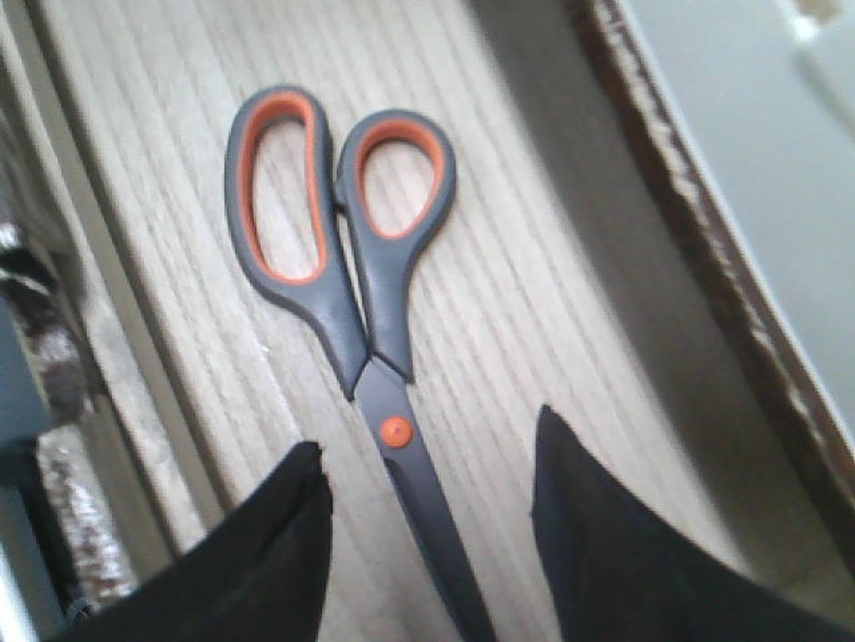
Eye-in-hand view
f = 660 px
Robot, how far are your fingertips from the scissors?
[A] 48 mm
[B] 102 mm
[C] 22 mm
B
